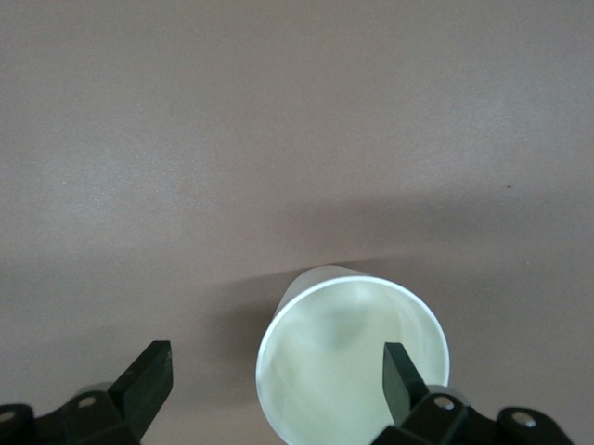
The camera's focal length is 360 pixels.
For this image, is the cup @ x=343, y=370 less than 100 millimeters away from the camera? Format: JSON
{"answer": false}
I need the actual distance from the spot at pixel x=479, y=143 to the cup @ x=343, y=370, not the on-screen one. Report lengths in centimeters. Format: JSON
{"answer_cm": 15.9}
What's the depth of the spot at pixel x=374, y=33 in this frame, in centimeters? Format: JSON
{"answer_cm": 21.4}
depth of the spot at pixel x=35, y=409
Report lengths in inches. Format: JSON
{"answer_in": 8.6}
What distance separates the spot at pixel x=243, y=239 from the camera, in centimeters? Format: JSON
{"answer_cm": 21.8}
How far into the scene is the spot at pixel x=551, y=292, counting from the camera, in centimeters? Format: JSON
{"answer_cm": 22.9}
